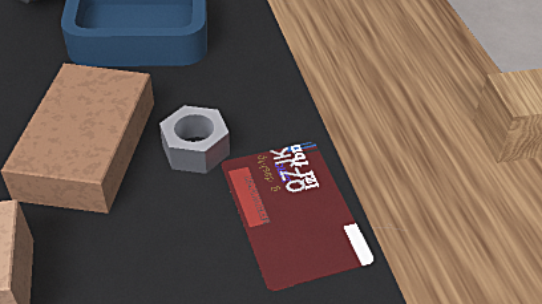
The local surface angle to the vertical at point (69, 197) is 0 degrees.
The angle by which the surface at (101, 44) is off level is 90 degrees.
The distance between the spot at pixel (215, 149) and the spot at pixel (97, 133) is 5.9 centimetres.
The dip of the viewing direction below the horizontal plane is 46 degrees.
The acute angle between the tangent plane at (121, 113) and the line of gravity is 89 degrees.
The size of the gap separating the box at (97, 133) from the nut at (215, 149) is 1.3 centimetres.
